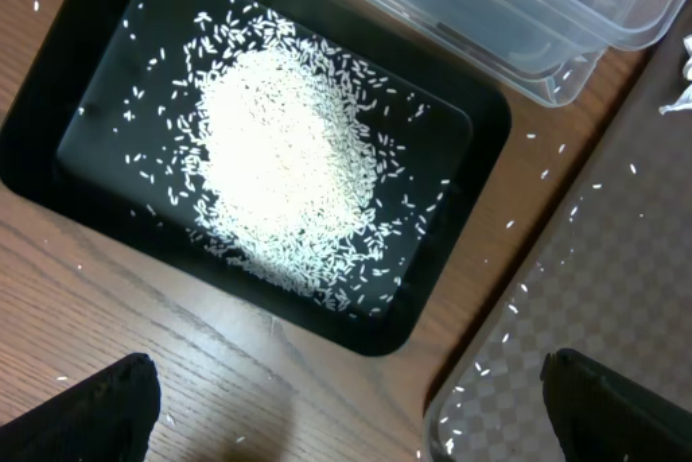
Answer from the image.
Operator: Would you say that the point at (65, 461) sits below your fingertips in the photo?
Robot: Yes.
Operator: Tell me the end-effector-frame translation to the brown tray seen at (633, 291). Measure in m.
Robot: It's 0.212 m right, 0.116 m down and 0.195 m forward in the gripper's frame.
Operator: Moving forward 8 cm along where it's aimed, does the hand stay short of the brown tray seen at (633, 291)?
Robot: yes
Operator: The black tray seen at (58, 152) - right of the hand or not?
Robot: no
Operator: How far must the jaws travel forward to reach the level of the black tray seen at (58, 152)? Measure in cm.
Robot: 20.6 cm.
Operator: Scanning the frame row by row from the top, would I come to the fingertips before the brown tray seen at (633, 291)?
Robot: No.
